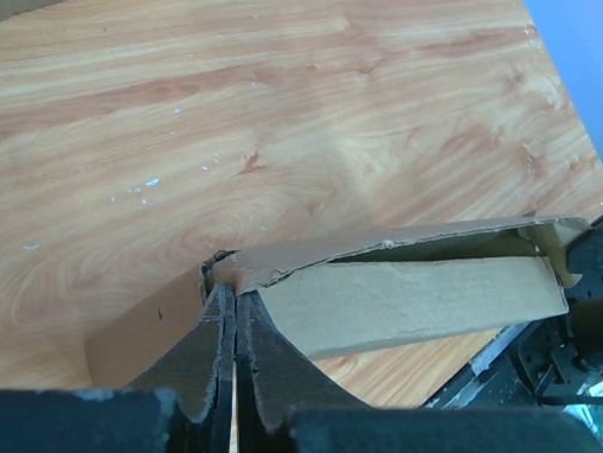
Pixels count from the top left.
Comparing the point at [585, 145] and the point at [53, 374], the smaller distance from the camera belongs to the point at [53, 374].
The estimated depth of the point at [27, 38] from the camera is 27 centimetres.
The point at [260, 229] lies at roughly 33 centimetres from the camera.
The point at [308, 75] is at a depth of 40 centimetres.
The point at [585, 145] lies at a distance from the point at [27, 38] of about 63 centimetres.
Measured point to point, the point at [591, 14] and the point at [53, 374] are 73 centimetres apart.
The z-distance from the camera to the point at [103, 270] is 26 centimetres.
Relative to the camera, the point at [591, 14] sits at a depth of 68 centimetres.
